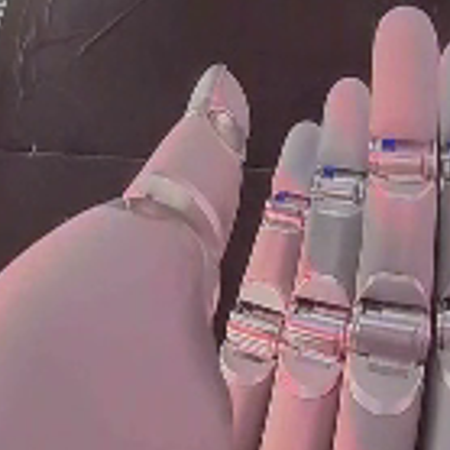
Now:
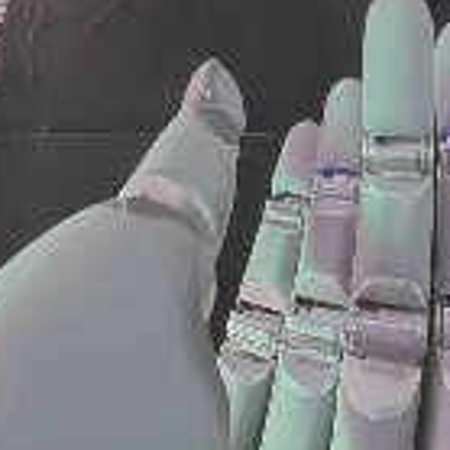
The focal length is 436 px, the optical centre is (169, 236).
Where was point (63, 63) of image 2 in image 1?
[53, 83]
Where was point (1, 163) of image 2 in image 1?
out of view
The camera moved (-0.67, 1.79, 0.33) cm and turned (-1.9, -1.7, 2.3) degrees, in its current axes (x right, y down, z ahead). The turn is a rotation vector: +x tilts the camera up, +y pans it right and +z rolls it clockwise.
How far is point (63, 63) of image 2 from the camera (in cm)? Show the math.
Match in image 1: (53, 83)
Lens distortion: too large to triangulate
Estimated depth: about 108.9 cm
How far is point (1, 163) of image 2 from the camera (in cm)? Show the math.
Match in image 1: out of view, so can't triangulate
Estimated depth: about 109.5 cm
